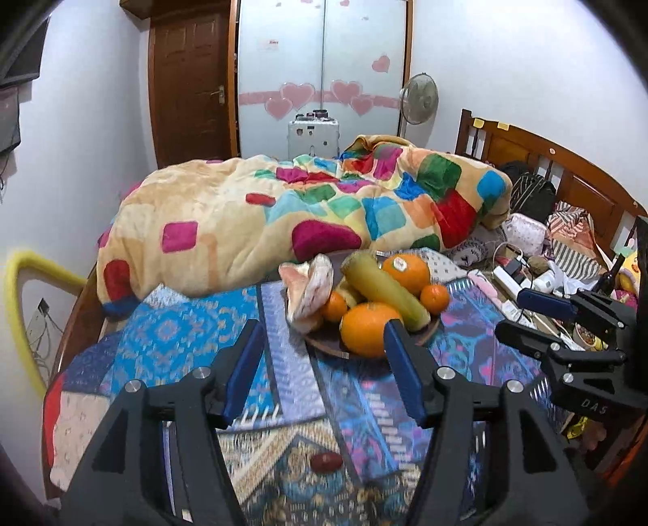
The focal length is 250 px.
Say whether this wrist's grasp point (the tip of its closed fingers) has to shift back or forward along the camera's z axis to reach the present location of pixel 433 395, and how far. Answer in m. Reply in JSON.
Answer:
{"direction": "back", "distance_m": 0.064}

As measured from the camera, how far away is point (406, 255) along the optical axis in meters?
0.304

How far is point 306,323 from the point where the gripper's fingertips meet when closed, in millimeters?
123

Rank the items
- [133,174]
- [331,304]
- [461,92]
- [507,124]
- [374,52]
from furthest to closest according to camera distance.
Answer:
[133,174], [374,52], [461,92], [507,124], [331,304]

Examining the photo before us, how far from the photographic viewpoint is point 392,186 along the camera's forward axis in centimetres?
83.0

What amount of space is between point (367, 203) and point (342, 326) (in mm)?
465

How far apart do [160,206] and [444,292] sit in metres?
0.659

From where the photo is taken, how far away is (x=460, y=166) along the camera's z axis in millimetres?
632

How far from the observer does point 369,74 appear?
166.7 centimetres

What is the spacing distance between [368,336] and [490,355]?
0.561 ft

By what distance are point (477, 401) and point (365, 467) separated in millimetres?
157

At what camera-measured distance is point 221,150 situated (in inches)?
87.87

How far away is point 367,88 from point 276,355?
7.251ft

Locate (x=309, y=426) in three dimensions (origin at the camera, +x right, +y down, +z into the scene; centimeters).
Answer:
(-1.4, 14.9, 18.8)

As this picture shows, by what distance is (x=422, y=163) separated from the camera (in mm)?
739

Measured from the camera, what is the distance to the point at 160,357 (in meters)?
0.233

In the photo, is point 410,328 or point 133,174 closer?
point 410,328

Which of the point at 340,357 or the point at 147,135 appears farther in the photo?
the point at 147,135

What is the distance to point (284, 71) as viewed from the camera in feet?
4.976

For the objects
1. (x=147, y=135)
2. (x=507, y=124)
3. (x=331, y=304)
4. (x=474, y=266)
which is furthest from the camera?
(x=147, y=135)

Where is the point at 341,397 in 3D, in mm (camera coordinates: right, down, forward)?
(16, 131, 213)

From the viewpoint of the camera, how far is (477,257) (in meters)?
0.683

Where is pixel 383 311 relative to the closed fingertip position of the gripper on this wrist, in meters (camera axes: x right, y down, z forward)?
(0.056, 0.014, 0.101)

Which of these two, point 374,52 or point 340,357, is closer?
point 340,357

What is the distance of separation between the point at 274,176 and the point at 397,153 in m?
0.463

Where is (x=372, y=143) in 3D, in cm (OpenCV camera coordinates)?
(22.1, -54.6, 104.9)

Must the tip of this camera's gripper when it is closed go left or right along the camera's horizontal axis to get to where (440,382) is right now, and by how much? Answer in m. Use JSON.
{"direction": "right", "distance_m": 0.039}
